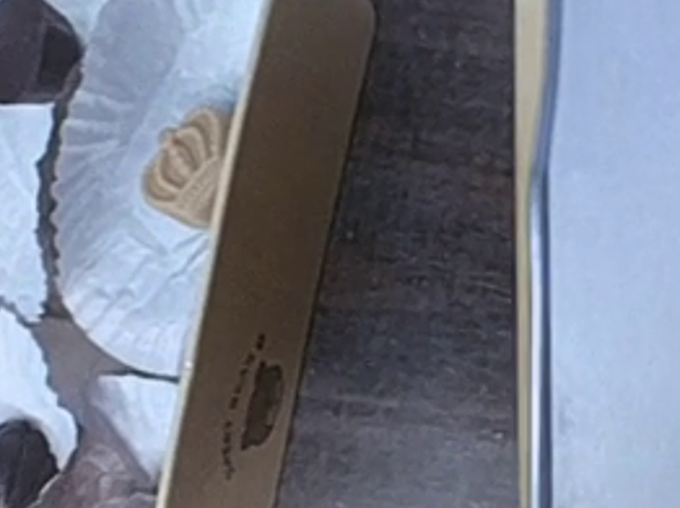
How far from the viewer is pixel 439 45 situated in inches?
7.47

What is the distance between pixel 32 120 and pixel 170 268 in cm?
5.9

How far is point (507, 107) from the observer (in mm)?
183

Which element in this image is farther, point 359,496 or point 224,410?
point 359,496

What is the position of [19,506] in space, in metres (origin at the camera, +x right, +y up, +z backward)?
(-0.083, -0.065, -0.211)

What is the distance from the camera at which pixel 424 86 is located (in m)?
0.19

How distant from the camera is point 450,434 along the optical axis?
0.609ft

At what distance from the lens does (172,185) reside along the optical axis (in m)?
0.19

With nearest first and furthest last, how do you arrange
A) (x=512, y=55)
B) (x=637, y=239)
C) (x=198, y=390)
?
(x=637, y=239) → (x=198, y=390) → (x=512, y=55)

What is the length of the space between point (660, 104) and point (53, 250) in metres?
0.15

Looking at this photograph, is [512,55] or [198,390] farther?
[512,55]

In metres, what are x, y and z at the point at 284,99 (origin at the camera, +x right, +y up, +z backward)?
(-0.011, 0.028, -0.162)

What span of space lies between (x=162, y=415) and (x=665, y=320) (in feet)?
0.45

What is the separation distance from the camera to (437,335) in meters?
0.19

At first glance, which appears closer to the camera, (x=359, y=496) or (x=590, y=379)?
(x=590, y=379)

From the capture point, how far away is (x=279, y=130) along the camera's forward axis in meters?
0.16

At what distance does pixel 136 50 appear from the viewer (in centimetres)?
19.5

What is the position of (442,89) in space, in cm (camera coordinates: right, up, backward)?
(2.2, 3.6, -18.9)

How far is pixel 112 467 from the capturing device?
20.6 centimetres

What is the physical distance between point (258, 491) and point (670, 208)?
12.5 cm

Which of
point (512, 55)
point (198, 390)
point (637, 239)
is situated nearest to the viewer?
point (637, 239)

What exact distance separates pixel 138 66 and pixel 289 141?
50mm

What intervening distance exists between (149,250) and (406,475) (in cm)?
7.4
